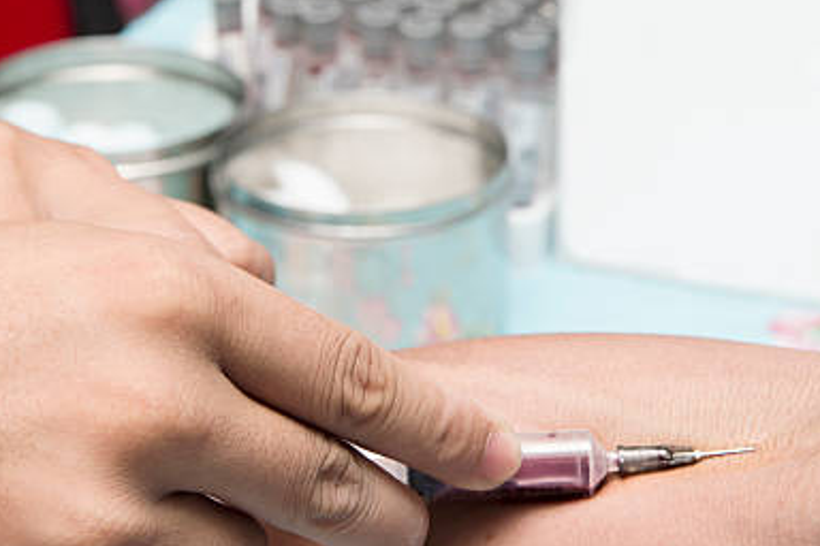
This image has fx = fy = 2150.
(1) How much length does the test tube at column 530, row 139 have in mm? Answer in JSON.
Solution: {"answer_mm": 70}
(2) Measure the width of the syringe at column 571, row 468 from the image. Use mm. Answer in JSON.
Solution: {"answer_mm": 14}
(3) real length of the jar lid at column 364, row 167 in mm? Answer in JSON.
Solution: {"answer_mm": 80}
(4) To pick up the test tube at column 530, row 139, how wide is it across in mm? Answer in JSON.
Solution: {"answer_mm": 15}
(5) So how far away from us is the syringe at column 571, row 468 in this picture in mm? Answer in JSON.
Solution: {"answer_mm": 488}
